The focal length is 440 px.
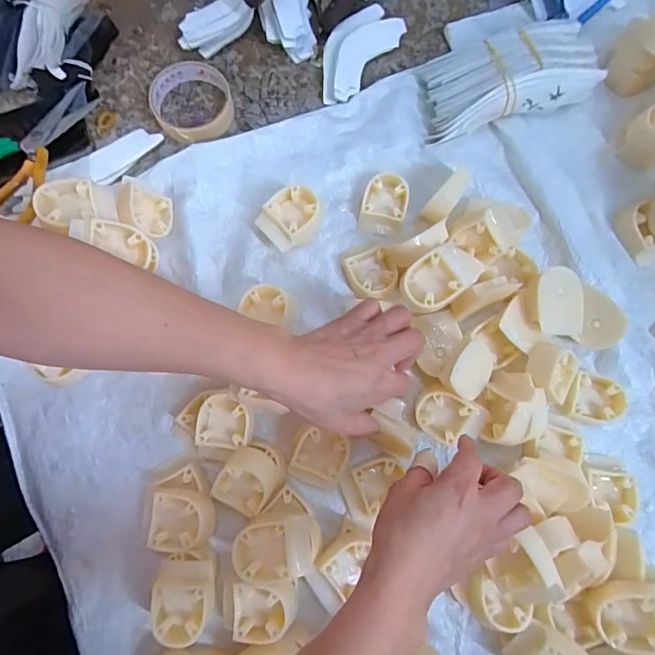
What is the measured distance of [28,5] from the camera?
0.428m

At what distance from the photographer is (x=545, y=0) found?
499mm

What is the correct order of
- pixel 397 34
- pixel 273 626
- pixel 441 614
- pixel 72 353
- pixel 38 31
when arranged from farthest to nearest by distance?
pixel 397 34, pixel 38 31, pixel 441 614, pixel 273 626, pixel 72 353

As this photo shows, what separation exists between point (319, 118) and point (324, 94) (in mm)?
28

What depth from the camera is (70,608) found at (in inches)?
15.40

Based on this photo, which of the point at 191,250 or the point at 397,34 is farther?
the point at 397,34

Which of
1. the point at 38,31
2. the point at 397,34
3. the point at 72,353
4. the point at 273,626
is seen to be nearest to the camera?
the point at 72,353

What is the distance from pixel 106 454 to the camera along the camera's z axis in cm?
41.3

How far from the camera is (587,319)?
42.8cm

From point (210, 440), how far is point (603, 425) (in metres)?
0.379

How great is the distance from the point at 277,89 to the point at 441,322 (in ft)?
1.045

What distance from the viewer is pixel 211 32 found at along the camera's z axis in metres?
0.484

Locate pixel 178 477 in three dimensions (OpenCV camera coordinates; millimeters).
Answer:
(-136, 138, 403)

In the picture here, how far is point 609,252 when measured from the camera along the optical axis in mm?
457

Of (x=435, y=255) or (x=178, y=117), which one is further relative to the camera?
(x=178, y=117)

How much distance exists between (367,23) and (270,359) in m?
0.425

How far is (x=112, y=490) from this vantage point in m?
0.407

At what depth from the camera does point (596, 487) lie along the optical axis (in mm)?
408

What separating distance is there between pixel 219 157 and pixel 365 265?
190 millimetres

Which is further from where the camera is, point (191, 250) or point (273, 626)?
point (191, 250)

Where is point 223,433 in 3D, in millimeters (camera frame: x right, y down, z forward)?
(-94, 96, 396)

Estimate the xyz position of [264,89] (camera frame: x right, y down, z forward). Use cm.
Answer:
(-7.1, -26.8, 49.5)

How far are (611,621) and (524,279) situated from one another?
304 millimetres
